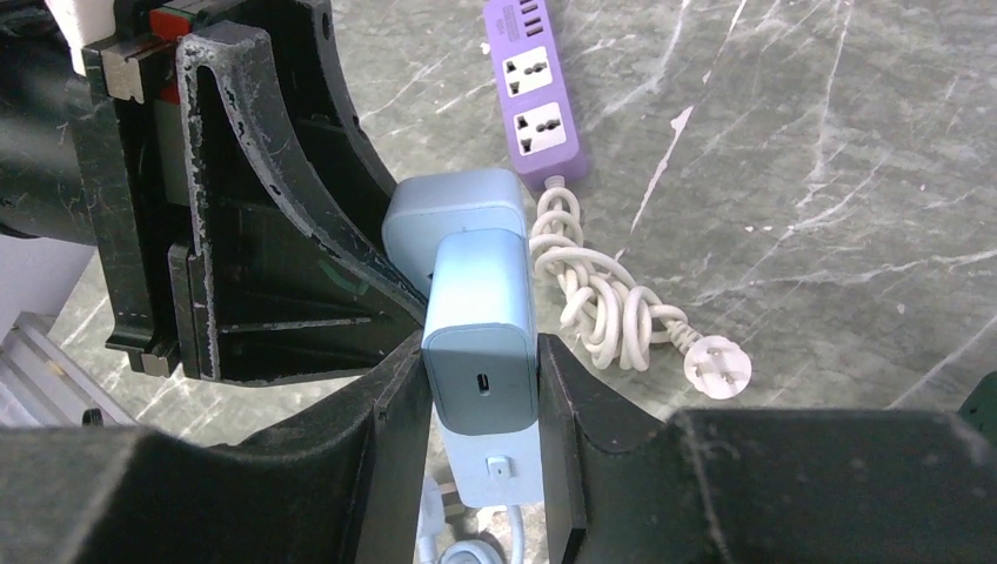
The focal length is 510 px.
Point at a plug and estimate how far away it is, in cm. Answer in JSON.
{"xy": [480, 341], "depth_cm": 12.2}
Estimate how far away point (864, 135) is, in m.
0.318
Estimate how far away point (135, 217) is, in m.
0.118
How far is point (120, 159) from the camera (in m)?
0.109
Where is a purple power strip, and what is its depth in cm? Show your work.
Pixel: (539, 88)
Edge pixels: (498, 98), (563, 81)
Size in pixels = sqrt((563 - 498)^2 + (98 - 81)^2) = 67 px
Real size ≈ 4.9 cm
Depth = focal length * real size / size in pixels = 510 * 4.9 / 67 = 37.3 cm
